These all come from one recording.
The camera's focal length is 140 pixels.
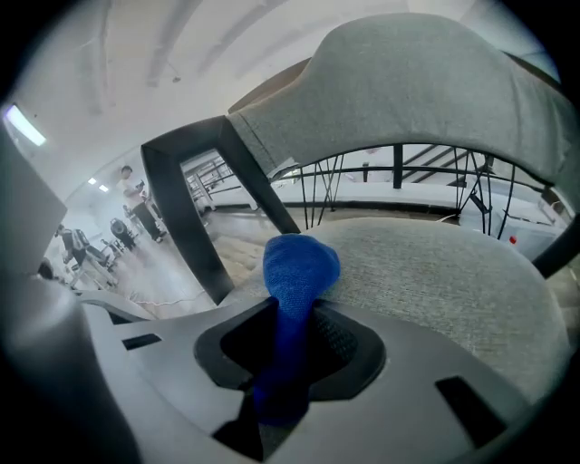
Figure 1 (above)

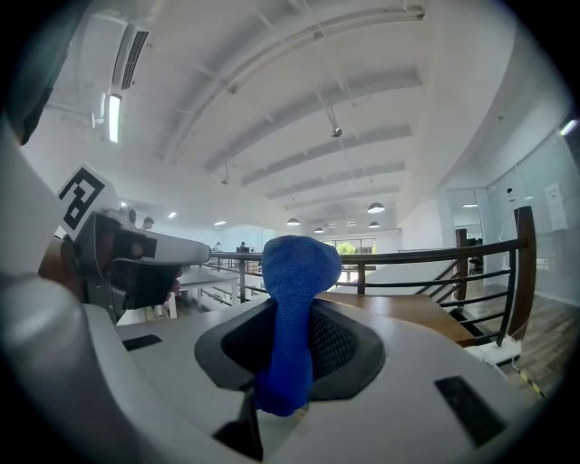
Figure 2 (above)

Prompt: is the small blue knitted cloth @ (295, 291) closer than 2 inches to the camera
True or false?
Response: false

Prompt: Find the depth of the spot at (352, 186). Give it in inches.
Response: The depth is 178.2 inches.

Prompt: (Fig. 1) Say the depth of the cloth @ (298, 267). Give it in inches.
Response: Roughly 4.2 inches from the viewpoint.

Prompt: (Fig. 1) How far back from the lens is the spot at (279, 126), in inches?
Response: Roughly 6.7 inches.

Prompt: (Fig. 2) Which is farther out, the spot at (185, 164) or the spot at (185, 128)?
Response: That's the spot at (185, 164).

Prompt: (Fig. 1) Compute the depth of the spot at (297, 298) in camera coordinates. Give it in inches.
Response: It's 3.6 inches away.

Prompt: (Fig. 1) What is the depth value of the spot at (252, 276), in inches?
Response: 6.8 inches from the camera.

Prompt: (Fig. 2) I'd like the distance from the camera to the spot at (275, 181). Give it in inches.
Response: I'd estimate 186.6 inches.

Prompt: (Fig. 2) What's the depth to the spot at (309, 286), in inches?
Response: That's 3.9 inches.

